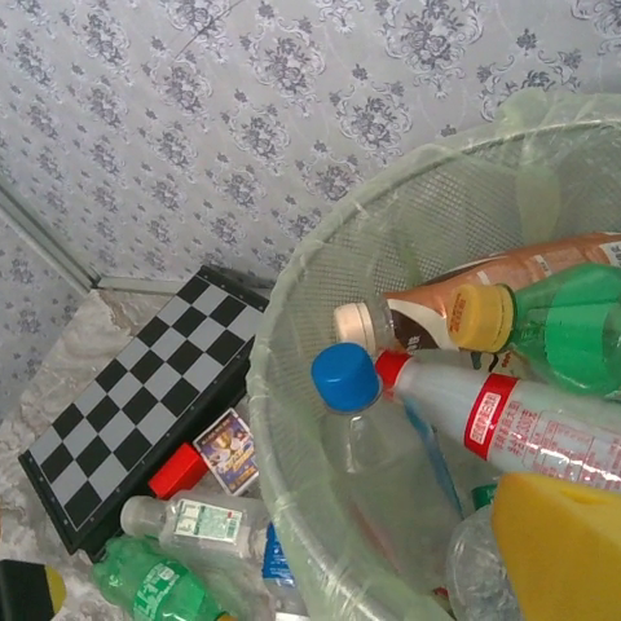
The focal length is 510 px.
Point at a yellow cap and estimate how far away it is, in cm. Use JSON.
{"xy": [480, 309], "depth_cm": 21.8}
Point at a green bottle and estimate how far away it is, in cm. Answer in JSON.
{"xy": [141, 581], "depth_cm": 45.3}
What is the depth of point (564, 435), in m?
0.227
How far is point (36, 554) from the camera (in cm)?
59.8
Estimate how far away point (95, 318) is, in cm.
83.2
